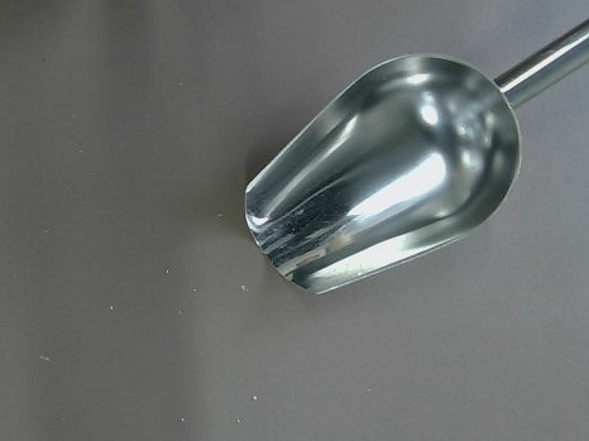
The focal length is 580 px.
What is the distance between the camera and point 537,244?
339mm

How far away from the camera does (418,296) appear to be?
13.30 inches

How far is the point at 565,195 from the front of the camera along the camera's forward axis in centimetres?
33.8

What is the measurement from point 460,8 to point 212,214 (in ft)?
0.601

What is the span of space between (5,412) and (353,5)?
0.303 metres

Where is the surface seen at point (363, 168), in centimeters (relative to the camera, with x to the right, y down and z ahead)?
(3.6, -2.7, 30.9)

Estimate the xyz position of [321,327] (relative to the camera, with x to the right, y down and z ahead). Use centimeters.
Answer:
(1.5, 6.1, 33.6)

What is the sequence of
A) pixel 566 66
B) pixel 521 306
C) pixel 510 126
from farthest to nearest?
pixel 521 306
pixel 566 66
pixel 510 126

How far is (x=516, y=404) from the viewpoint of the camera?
0.343 meters

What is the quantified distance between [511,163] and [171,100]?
186mm

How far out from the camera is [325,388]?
0.338 m

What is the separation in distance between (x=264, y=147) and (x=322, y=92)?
4.5cm

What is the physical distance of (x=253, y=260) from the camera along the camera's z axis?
0.333 m

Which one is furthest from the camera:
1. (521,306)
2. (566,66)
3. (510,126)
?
(521,306)

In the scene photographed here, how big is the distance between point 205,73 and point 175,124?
3.3cm

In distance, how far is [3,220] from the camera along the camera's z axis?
32.5 cm

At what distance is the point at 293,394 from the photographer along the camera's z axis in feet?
1.106

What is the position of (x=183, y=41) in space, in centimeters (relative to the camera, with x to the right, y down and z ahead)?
(-6.2, -10.1, 32.5)

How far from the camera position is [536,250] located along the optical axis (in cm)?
33.9

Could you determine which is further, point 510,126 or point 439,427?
point 439,427

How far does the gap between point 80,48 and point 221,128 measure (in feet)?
0.299

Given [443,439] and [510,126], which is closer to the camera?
[510,126]

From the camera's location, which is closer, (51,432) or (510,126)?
(510,126)
